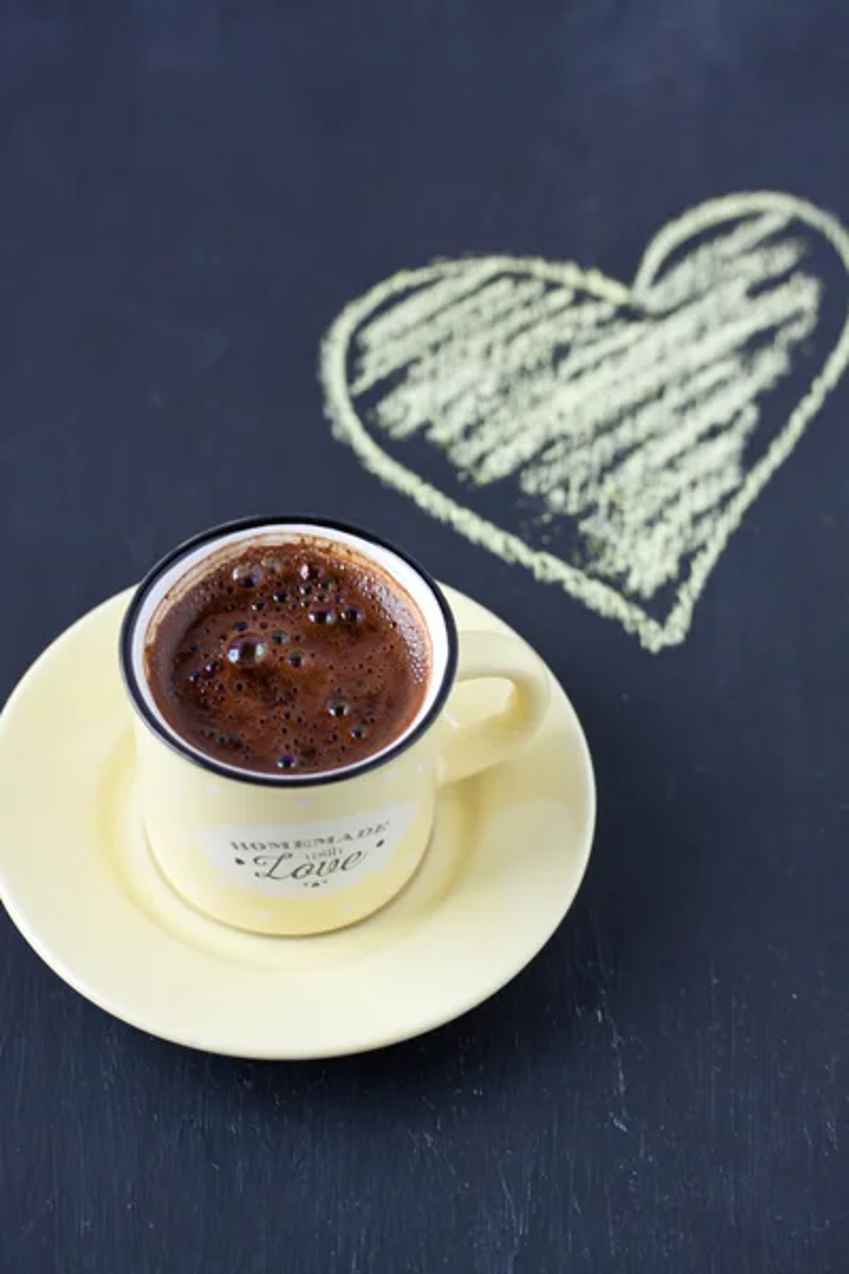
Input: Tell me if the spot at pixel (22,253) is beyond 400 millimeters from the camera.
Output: Yes.
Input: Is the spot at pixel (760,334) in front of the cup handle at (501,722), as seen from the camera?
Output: No.
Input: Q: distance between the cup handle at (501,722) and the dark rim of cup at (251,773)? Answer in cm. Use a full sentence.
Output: The distance of the cup handle at (501,722) from the dark rim of cup at (251,773) is about 6.7 centimeters.
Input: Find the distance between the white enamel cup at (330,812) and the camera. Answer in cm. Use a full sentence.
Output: Along the camera's viewing axis, the white enamel cup at (330,812) is 50.1 centimeters out.
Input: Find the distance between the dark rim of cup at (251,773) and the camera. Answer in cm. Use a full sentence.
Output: Measured from the camera, the dark rim of cup at (251,773) is 49.4 centimeters away.
